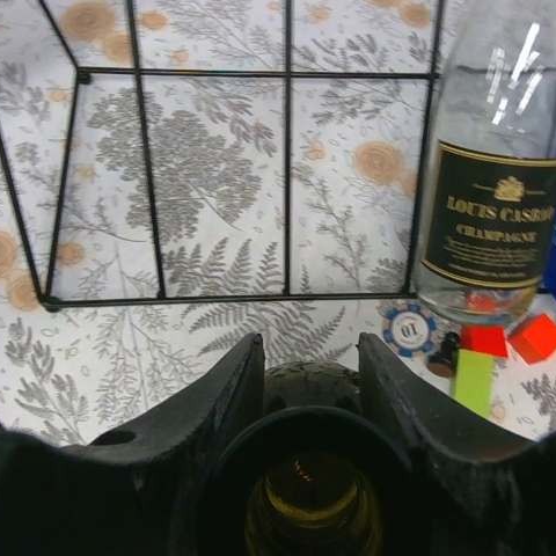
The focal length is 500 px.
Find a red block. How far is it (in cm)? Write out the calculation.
Position in the image: (539, 336)
Endpoints: (520, 354), (555, 323)
Size in pixels = √((555 - 520)² + (354 - 323)²) = 47 px
True size ≈ 3.2 cm
Distance = focal length · true size / size in pixels = 500 · 3.2 / 47 = 34.0 cm
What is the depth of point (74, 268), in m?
0.37
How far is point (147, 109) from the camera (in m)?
0.41
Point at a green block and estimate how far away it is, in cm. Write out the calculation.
Position in the image: (474, 367)
Endpoints: (453, 381), (490, 384)
Size in pixels = √((490 - 453)² + (384 - 381)²) = 37 px
True size ≈ 2.6 cm
Distance = focal length · true size / size in pixels = 500 · 2.6 / 37 = 35.1 cm
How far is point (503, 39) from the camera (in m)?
0.26
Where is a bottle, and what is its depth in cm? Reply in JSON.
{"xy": [509, 103], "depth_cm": 26.7}
